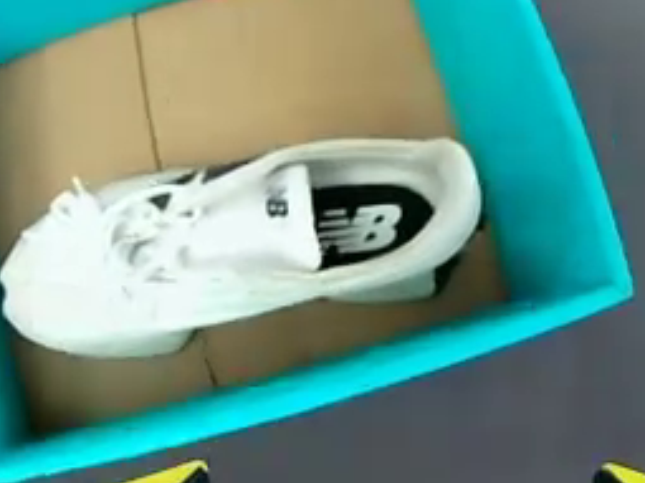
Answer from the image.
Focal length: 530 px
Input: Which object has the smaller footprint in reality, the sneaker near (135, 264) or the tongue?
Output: the tongue
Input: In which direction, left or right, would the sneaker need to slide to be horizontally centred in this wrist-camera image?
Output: right
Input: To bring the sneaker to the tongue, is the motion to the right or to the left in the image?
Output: right
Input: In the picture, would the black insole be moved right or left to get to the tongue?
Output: left
